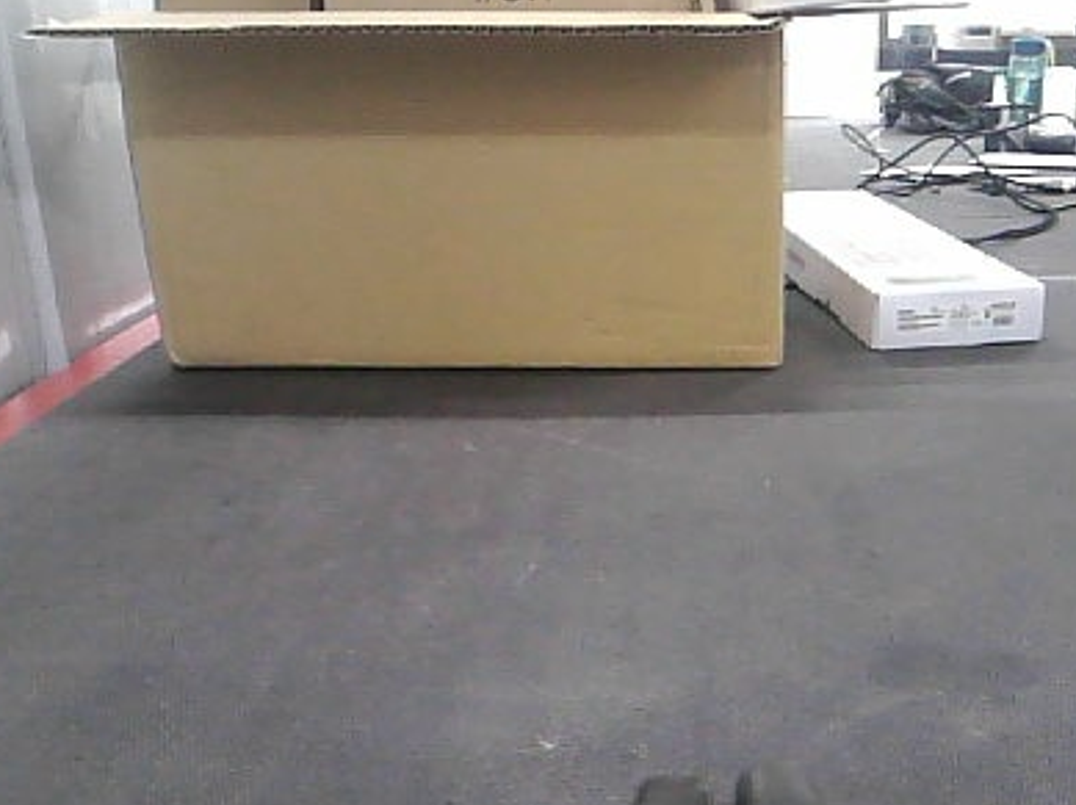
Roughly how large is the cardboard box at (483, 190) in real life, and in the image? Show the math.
True span ≈ 44.1 cm
Opposite edges: (139, 190), (781, 190)
Span in pixels = 781 − 139 = 642 px
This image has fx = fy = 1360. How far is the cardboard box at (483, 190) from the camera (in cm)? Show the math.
Depth = focal length × true span ÷ span in pixels = 1360 × 44.1 ÷ 642 = 93.4 cm
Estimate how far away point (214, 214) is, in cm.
95.3
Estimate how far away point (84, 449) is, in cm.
83.1
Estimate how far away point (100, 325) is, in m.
1.151
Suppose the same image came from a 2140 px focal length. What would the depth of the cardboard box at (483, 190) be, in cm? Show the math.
Depth = focal length × true span ÷ span in pixels = 2140 × 44.1 ÷ 642 = 147.0 cm
